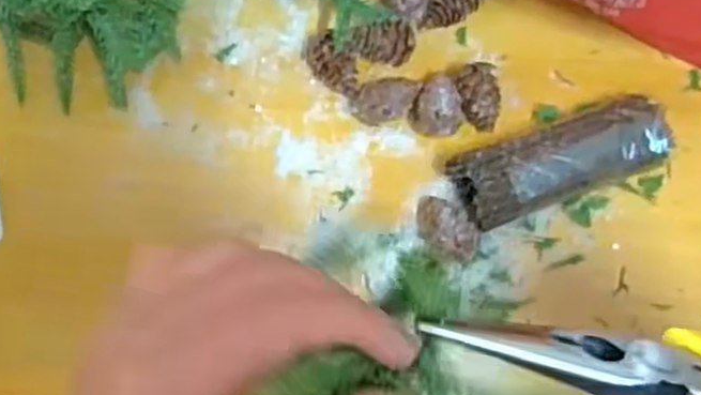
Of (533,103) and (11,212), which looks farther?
(533,103)

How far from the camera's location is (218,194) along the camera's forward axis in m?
0.407

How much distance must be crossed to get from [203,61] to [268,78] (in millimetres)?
36

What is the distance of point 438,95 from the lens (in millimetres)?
416

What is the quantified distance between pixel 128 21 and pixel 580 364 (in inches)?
11.93

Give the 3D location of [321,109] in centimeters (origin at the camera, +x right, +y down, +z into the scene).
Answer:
(-1.6, -4.6, 42.9)

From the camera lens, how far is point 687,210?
1.412ft

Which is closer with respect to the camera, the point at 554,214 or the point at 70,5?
the point at 70,5

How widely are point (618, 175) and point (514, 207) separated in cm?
5.8

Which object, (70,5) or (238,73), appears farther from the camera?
(238,73)

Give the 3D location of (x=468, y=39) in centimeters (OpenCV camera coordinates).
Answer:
(6.4, -8.7, 45.2)

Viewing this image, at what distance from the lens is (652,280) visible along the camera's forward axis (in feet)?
1.359

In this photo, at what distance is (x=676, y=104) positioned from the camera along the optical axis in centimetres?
44.7

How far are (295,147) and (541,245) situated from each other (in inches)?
5.24

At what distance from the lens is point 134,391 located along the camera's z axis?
0.601ft

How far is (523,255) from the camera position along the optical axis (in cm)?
41.0

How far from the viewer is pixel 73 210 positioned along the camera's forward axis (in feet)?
1.314

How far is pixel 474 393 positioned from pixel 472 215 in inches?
3.32

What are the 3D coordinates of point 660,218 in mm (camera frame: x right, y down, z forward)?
(157, 11, 427)

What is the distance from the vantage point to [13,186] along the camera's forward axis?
404 mm

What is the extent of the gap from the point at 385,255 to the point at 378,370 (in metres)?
0.215
